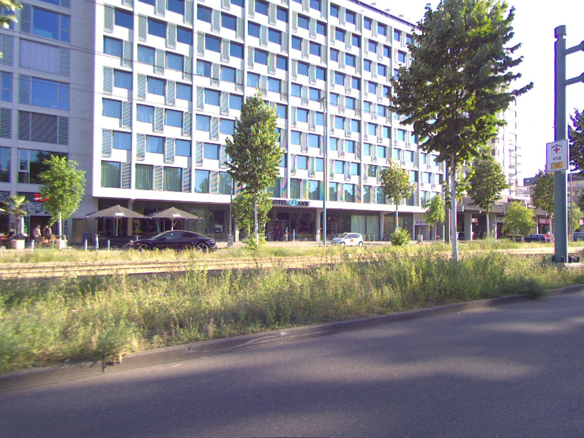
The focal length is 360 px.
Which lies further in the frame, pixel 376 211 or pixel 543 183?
pixel 376 211

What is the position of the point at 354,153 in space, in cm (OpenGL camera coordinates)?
(852, 849, -4878)

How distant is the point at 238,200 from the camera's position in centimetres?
3143

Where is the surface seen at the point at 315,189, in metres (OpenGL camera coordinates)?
(2.98, 3.57, -45.96)

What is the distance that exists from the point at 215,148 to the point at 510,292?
115 ft

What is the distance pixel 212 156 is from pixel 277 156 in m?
21.5

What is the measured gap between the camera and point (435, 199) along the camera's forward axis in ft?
152

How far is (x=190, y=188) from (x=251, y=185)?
2025 centimetres

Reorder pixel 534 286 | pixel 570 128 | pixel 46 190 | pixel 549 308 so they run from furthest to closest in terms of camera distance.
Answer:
pixel 46 190 → pixel 570 128 → pixel 534 286 → pixel 549 308

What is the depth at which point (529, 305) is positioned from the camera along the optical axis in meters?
6.77

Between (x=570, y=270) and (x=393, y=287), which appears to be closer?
(x=393, y=287)

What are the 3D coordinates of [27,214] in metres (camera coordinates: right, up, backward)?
(-23.75, 0.39, -32.13)

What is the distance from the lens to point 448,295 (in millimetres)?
6765

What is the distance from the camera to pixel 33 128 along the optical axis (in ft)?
105

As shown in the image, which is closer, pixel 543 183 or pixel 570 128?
pixel 570 128

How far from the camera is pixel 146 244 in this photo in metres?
17.9

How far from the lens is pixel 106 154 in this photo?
33.2 meters

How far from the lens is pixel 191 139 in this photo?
122 ft

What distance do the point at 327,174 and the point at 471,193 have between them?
2045cm

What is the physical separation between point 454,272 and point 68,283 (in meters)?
7.12

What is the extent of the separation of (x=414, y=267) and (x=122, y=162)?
32627mm

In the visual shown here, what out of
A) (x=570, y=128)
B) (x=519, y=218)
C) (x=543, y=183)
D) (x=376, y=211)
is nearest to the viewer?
(x=570, y=128)

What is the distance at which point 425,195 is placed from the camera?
5600 cm
